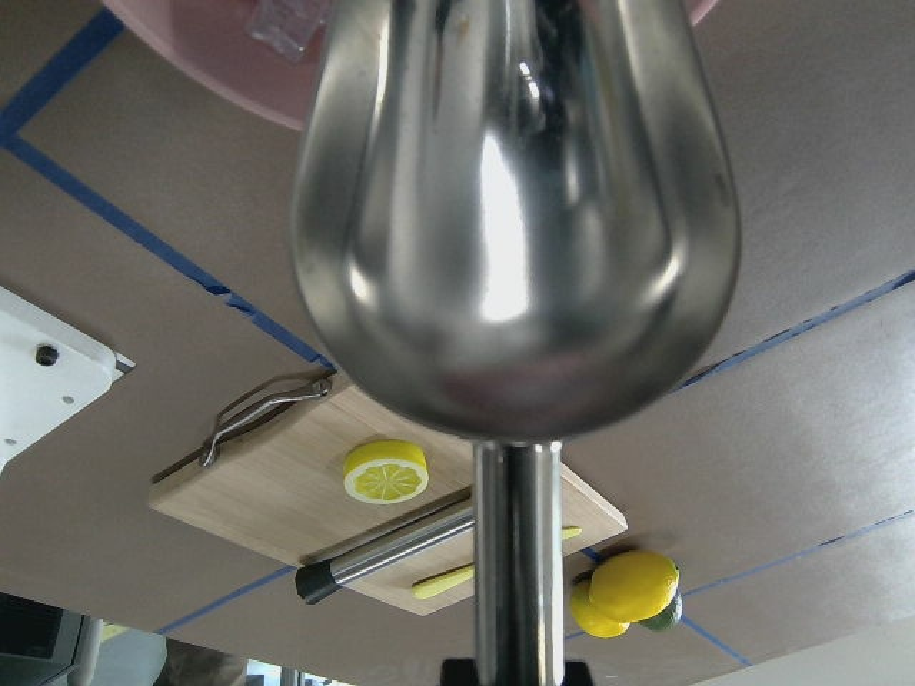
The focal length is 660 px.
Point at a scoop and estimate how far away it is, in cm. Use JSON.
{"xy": [516, 236], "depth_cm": 11.0}
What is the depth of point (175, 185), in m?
0.314
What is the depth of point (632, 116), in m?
0.113
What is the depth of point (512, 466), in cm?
12.1
